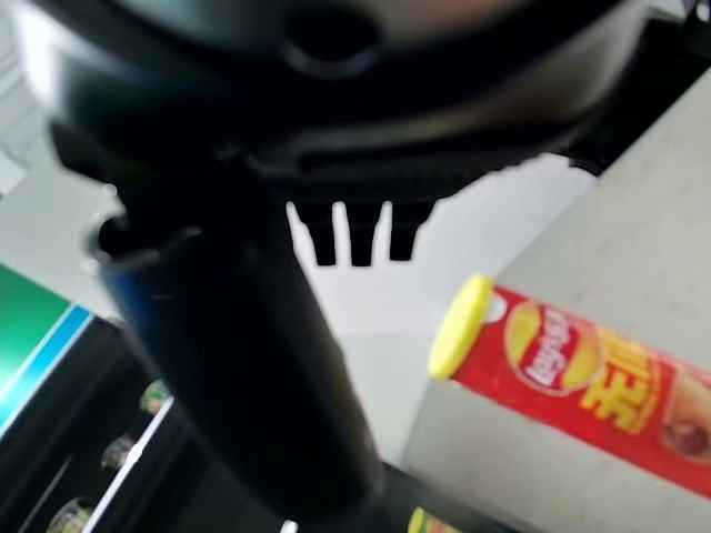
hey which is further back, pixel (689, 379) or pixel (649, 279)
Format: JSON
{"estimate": "pixel (649, 279)"}
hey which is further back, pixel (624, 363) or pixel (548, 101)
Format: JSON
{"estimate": "pixel (624, 363)"}
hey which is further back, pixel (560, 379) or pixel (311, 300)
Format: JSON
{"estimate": "pixel (560, 379)"}
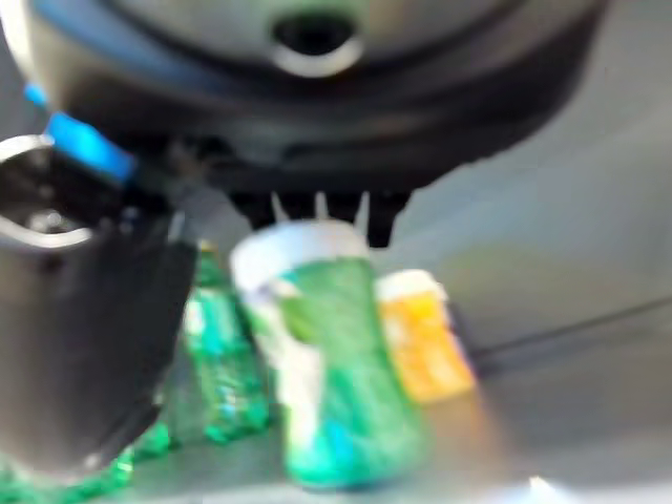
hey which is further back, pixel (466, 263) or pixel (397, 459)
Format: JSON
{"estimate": "pixel (466, 263)"}
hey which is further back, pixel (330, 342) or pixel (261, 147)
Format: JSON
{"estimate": "pixel (330, 342)"}
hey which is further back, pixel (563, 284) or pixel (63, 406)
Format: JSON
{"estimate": "pixel (563, 284)"}
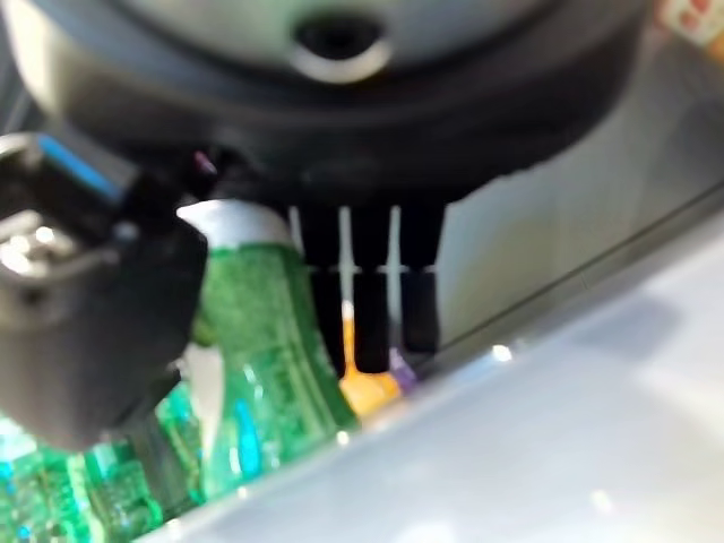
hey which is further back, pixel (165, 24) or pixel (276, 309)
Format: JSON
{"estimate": "pixel (276, 309)"}
